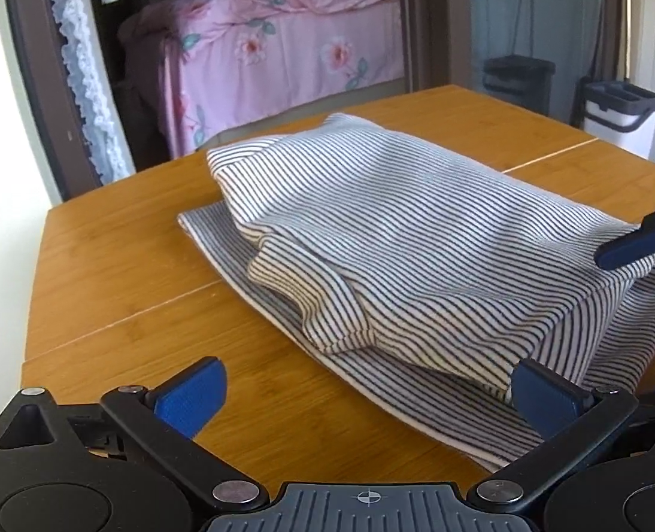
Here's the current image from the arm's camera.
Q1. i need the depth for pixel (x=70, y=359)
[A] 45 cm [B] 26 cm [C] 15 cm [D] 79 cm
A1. B

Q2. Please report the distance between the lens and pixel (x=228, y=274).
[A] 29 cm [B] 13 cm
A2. A

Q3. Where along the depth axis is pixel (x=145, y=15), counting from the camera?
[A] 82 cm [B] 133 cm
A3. B

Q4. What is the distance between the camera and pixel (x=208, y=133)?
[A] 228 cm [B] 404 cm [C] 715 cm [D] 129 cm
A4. D

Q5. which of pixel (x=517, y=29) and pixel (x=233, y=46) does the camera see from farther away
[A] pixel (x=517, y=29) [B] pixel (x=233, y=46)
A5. A

